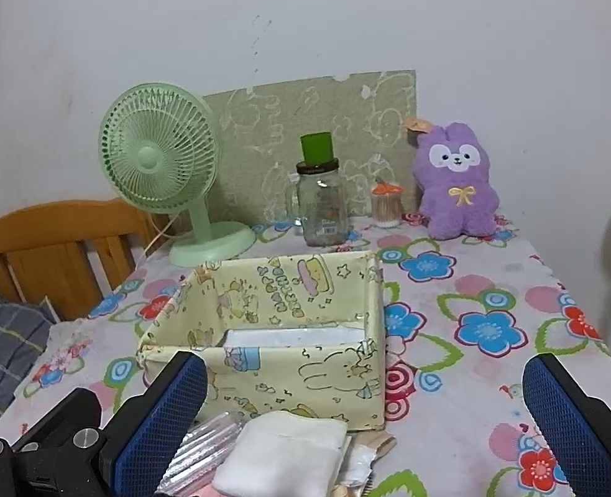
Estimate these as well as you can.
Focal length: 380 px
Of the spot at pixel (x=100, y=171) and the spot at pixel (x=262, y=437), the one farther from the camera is the spot at pixel (x=100, y=171).
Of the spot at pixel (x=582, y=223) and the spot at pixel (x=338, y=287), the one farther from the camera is the spot at pixel (x=582, y=223).
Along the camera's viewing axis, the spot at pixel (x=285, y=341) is 40.5 cm out.
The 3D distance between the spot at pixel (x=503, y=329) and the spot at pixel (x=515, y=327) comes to 1.6 cm.
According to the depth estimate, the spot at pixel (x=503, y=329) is 36.6 cm from the camera.
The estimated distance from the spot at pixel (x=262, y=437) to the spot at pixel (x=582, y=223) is 79.9 cm.
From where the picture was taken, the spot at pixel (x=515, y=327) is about 36.7 cm away.
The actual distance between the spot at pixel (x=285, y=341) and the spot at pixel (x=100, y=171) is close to 68.3 cm.
